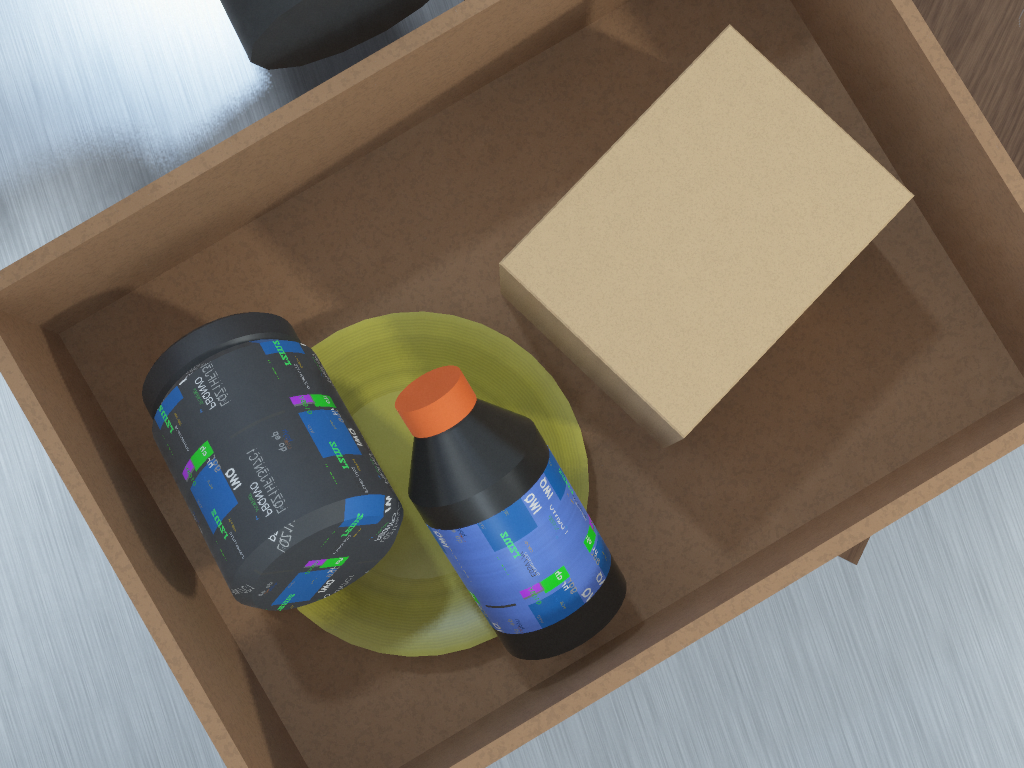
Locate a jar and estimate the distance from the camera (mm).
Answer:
(269, 461), 689 mm

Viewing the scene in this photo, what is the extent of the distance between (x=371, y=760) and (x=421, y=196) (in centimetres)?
25.5

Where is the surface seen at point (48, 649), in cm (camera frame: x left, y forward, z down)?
(20.8, 79.3, 11.9)

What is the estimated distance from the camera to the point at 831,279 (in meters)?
0.70

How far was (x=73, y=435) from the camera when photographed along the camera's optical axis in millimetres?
707

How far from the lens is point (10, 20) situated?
81.5 cm

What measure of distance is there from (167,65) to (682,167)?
25.8 cm

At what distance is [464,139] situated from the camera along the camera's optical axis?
807 millimetres

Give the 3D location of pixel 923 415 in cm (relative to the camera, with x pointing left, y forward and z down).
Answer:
(-18.6, 79.7, 1.4)

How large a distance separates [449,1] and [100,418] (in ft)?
0.81

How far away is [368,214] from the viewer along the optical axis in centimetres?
80.4

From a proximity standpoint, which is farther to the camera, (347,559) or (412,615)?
(412,615)

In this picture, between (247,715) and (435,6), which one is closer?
(247,715)

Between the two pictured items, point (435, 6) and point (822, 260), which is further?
point (435, 6)

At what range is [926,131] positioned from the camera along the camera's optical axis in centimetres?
73.8

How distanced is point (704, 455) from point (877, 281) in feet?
0.37

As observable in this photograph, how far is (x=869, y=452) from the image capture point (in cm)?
79.5

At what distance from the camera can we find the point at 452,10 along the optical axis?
0.69 metres
